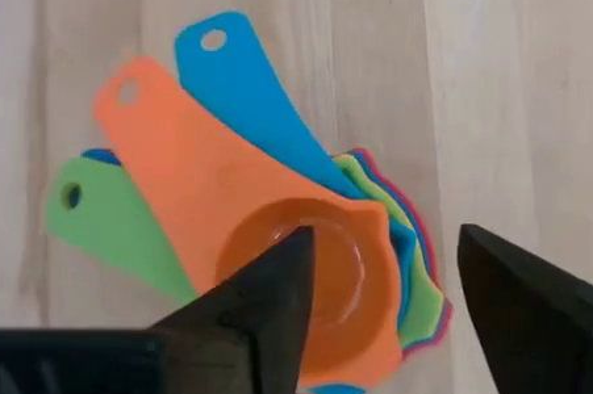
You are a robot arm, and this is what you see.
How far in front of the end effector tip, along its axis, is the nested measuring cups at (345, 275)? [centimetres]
1.9 cm.
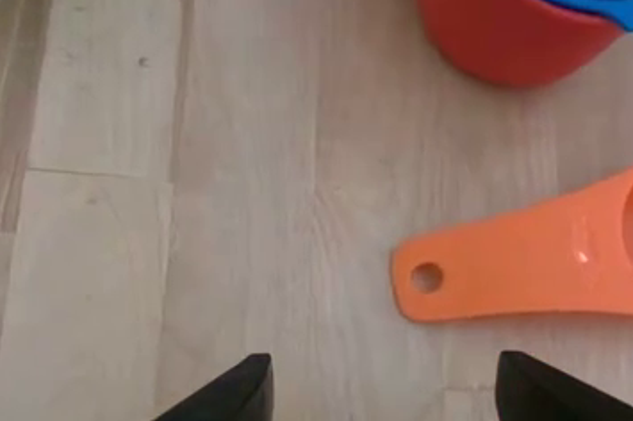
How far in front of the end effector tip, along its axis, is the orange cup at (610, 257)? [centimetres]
7.7 cm.
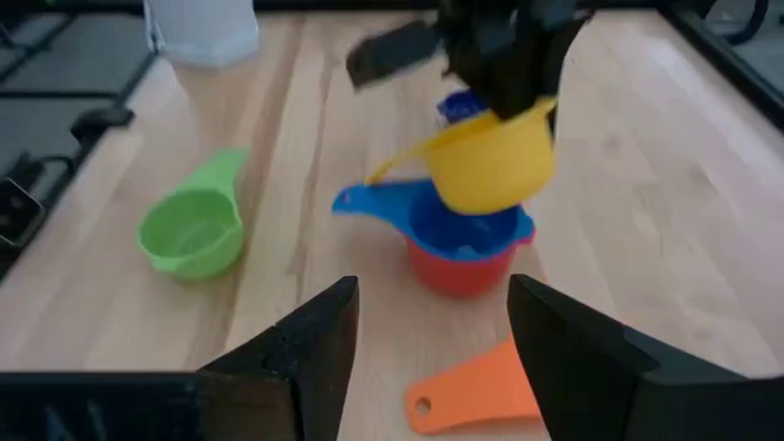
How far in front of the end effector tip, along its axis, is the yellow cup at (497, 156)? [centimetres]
12.2 cm.
